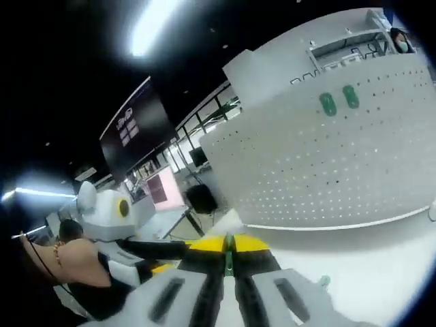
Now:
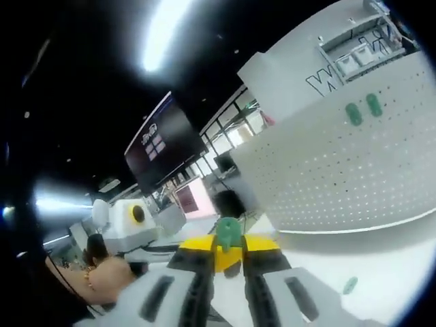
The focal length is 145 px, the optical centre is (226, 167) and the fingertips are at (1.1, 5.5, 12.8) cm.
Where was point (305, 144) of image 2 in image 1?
[275, 133]
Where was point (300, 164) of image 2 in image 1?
[270, 154]
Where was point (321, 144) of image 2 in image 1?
[292, 133]
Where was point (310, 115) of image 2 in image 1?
[282, 102]
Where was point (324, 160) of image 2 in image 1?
[294, 150]
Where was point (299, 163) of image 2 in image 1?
[269, 153]
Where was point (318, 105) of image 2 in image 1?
[291, 93]
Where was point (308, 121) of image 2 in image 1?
[280, 108]
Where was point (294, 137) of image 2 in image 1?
[264, 125]
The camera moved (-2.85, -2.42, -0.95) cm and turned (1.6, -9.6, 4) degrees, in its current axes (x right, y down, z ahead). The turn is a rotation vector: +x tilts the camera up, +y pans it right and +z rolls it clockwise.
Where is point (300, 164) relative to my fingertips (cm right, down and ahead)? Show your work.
Match in image 1: (270, 154)
Lens distortion: small
With the camera's turn undone = (270, 154) rotated by (-1.6, 9.6, -4) degrees = (297, 153)
Parallax in y = 153 − 164 = -11 px
Pixels from centre = 153 − 167 = -14 px
Depth = (focal length × move down − pixels from centre × move ahead) / parallax = (145 × (-2.42) − (-14) × (-0.95)) / (-11) = (-350.9 − 13.3) / (-11) = -364.2 / (-11) = 33.1 cm
Right of the camera ≈ 18.5 cm
Down from the camera ≈ -0.7 cm
From the fingertips = (right, down, depth) − fingertips = (18.5, -0.7, 33.1) − (1.1, 5.5, 12.8) = (17.4, -6.2, 20.3) cm
Between the fingers? no
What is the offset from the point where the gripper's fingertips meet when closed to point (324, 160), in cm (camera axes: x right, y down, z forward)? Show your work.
Match in image 1: (294, 150)
Lens distortion: too large to triangulate
Depth by eye ≈ 27.1 cm
Right of the camera ≈ 22.0 cm
Down from the camera ≈ -1.5 cm
From the fingertips = (right, down, depth) − fingertips = (22.0, -1.5, 27.1) − (1.1, 5.5, 12.8) = (20.9, -7.0, 14.3) cm
Between the fingers? no
